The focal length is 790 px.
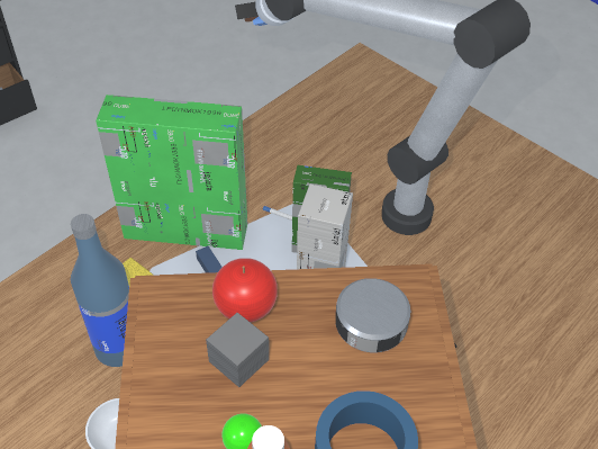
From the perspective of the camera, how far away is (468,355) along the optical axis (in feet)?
4.105

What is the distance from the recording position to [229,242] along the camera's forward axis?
53.69 inches

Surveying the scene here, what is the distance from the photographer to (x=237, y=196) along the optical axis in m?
1.270

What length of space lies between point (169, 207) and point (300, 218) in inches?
10.23

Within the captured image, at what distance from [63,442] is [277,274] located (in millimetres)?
437

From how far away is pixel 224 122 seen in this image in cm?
117.7

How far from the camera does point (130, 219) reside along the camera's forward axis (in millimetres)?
1346

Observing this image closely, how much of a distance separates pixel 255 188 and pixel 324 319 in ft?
1.891

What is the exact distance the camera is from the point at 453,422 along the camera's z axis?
0.854 m

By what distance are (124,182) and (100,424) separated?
0.379 metres

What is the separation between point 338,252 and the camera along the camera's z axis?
3.951 feet

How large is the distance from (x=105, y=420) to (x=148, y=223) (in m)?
0.347

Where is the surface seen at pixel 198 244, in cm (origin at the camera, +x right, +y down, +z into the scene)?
(-17.5, 3.5, 137.8)

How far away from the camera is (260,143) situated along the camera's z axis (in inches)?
61.05

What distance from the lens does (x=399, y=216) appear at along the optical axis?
1.388 m

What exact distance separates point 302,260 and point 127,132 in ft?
1.091

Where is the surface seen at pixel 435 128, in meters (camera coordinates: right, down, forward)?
(0.207, -0.145, 1.207)

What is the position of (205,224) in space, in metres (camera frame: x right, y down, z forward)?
(-0.158, 0.000, 1.334)
